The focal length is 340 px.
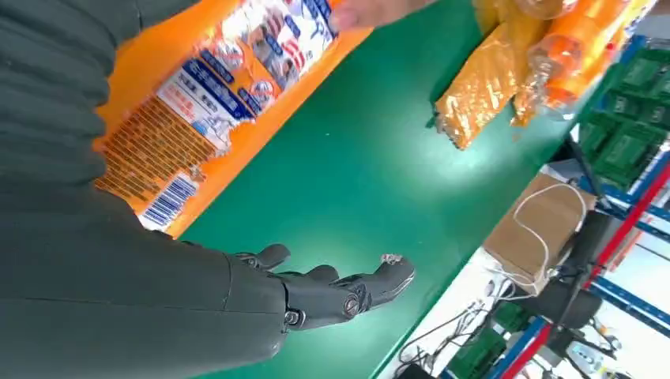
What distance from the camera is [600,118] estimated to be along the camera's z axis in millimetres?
2163

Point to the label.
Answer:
[221, 88]

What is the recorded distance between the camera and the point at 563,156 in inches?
29.29

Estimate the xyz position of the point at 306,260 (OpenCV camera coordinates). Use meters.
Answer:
(-0.032, 0.076, 0.376)

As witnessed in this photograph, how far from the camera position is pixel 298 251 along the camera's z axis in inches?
14.17

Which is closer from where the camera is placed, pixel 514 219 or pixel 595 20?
pixel 595 20

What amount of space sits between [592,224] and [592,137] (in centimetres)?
191.6

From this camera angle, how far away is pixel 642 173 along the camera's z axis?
1.954 m

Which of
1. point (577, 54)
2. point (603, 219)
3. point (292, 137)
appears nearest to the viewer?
point (292, 137)

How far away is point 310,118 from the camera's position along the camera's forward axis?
28.6 centimetres

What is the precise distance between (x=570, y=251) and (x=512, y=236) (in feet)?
0.365

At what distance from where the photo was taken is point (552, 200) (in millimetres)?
693

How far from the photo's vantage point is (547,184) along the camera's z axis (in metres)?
0.707

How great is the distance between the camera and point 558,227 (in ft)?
2.212

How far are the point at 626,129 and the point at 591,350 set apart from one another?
2095 mm

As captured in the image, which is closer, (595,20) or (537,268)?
(595,20)

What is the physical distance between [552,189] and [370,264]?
47.0 centimetres

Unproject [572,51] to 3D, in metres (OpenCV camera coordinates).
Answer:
(0.276, -0.163, 0.393)
